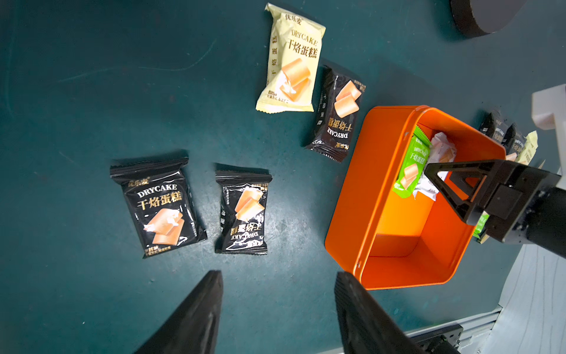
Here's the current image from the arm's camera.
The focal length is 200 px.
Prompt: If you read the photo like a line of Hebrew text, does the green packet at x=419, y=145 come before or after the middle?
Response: before

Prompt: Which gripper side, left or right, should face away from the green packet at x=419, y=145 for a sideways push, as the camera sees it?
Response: left

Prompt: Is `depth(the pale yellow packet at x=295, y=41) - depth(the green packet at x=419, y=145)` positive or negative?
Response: negative

